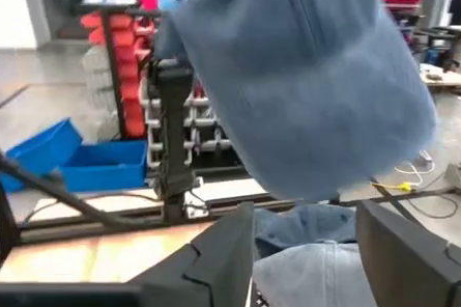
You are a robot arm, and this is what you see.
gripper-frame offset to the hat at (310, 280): 1.3 inches right, then 8.3 inches down, then 8.4 inches forward
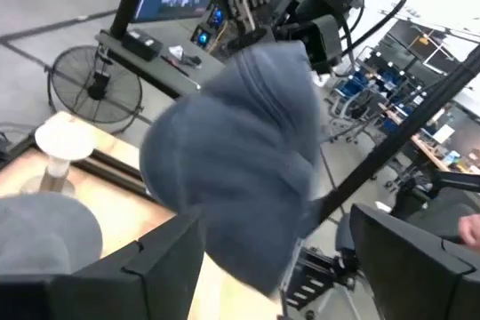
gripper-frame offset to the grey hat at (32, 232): 9.6 inches left, then 4.7 inches down, then 6.4 inches forward
